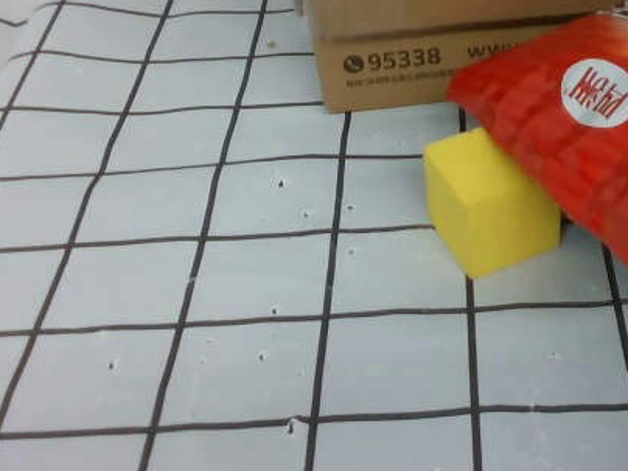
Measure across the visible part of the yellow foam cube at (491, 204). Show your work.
Real size: about 4.6 cm
Endpoints: (464, 132), (514, 263)
Size in pixels = sqrt((514 - 464)^2 + (263 - 132)^2) = 140 px
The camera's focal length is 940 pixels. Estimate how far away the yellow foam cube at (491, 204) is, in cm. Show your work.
Depth = focal length * real size / size in pixels = 940 * 4.6 / 140 = 30.9 cm
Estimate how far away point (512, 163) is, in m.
0.30
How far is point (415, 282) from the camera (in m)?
0.31
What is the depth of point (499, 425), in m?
0.26
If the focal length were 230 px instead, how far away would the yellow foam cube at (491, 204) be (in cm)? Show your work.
Depth = focal length * real size / size in pixels = 230 * 4.6 / 140 = 7.6 cm
